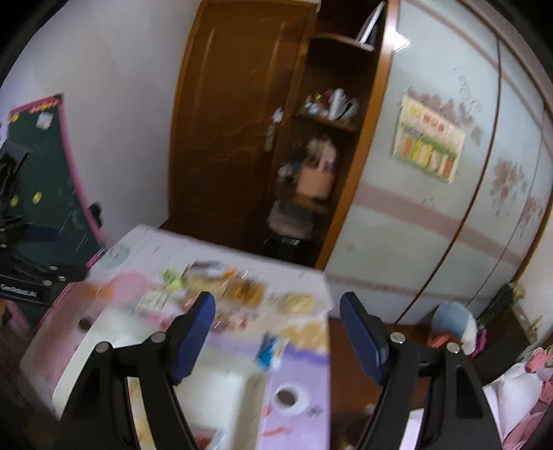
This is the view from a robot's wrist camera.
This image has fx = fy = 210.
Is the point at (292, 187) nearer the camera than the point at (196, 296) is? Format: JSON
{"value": false}

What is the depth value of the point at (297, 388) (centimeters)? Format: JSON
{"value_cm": 32.6}

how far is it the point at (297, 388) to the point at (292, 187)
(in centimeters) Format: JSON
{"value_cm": 102.6}

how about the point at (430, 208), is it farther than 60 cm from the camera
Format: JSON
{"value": true}

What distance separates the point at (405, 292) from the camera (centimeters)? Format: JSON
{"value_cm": 117.8}

